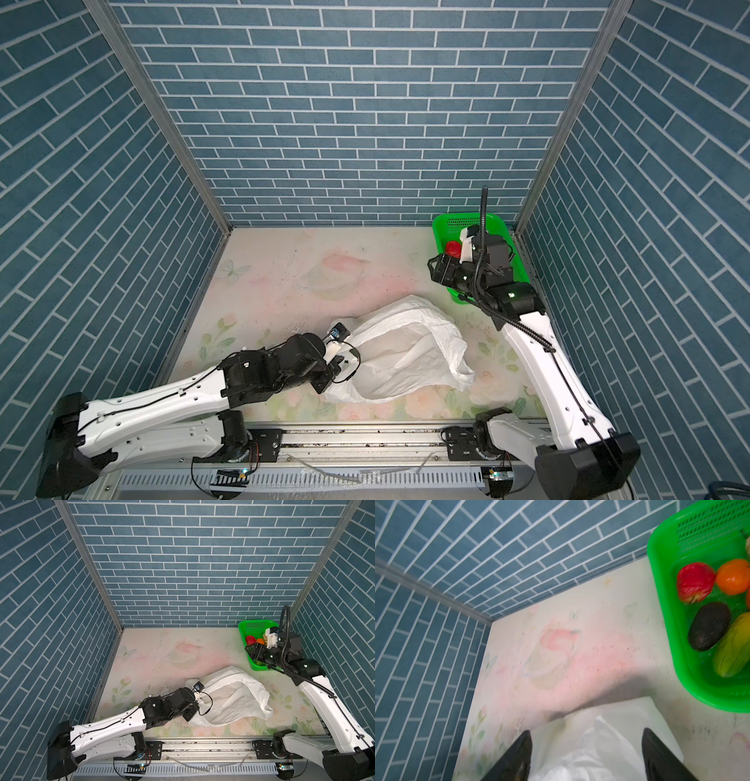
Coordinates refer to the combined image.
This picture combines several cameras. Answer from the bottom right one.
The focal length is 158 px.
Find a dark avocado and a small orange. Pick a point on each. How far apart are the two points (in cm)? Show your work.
Dark avocado: at (709, 626), depth: about 28.1 cm
Small orange: at (734, 576), depth: about 28.8 cm
Gap across the image: about 10.0 cm
Depth gap = 28.8 - 28.1 = 0.7 cm
Straight-line distance = sqrt(gap across the image^2 + depth gap^2) = sqrt(10.0^2 + 0.7^2) = 10.0 cm
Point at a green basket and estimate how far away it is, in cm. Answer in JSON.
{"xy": [662, 597], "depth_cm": 29.9}
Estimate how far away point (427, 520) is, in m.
0.431
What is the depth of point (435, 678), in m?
0.643
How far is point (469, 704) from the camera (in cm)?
73.2
